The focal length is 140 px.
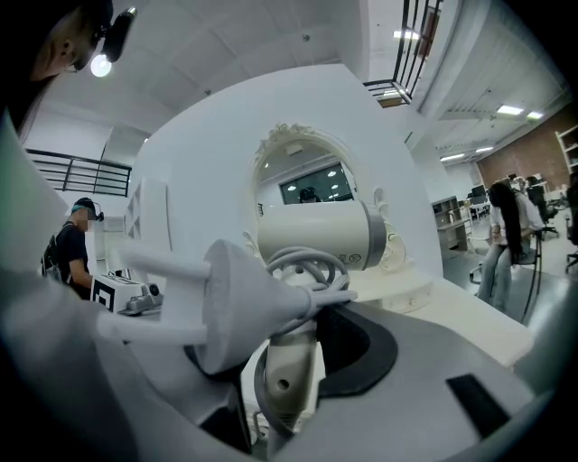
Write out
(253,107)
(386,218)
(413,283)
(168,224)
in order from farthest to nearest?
1. (168,224)
2. (253,107)
3. (386,218)
4. (413,283)

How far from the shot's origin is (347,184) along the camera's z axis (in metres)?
0.522

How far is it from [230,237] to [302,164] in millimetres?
525

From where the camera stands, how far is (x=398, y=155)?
1.380 feet

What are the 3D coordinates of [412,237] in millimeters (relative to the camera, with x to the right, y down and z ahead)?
(443, 27, 402)

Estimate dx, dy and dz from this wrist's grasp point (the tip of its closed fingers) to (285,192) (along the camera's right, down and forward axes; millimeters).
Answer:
(-17, -230, 519)

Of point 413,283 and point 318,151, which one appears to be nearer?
point 413,283

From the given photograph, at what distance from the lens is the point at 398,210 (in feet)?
1.372

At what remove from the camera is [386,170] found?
43.2 cm

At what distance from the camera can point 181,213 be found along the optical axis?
0.891 meters

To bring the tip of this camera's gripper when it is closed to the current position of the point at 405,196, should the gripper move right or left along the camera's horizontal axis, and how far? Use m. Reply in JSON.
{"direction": "right", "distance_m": 0.432}

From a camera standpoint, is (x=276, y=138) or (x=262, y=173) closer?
(x=276, y=138)

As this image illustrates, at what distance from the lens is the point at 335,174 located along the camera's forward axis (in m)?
0.540

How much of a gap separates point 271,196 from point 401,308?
67.0 cm

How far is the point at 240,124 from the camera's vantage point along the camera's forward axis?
67.6 cm

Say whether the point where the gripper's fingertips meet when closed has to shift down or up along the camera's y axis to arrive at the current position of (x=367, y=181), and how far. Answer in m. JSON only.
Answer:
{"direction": "up", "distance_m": 0.232}

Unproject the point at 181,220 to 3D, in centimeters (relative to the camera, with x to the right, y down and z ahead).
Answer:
(-83.9, -7.4, 88.6)

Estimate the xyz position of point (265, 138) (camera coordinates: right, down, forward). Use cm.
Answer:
(-12.8, -45.5, 59.5)

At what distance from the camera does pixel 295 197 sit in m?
0.614

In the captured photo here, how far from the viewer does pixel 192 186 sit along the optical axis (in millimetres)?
839

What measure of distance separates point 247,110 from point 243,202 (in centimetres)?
59.8

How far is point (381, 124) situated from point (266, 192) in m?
0.616

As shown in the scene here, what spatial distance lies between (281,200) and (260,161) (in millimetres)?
217

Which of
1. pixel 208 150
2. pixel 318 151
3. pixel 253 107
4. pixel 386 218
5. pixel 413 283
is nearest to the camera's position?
pixel 413 283

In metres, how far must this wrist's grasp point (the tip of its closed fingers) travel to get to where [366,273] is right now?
0.468

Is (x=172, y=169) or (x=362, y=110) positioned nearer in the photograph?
(x=362, y=110)

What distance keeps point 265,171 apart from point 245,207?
0.205 metres
